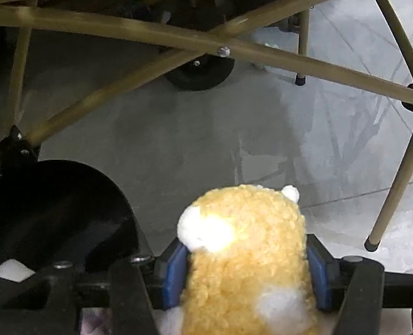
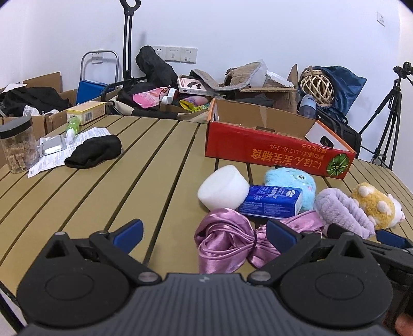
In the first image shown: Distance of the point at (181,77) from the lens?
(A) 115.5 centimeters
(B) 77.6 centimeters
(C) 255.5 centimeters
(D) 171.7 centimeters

(B)

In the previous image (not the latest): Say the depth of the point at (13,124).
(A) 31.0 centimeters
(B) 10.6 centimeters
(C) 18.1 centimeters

(A)

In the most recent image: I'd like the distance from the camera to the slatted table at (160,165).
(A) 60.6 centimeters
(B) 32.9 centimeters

(B)

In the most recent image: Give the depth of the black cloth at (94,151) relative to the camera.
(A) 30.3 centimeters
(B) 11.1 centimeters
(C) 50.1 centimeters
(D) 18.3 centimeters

(A)

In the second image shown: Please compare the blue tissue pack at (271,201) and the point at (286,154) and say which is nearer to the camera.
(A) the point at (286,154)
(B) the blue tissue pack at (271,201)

(B)

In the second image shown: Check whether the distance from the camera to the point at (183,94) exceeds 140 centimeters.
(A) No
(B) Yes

(A)

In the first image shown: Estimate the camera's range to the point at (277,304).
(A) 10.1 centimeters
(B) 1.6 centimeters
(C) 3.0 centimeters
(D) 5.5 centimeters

(A)

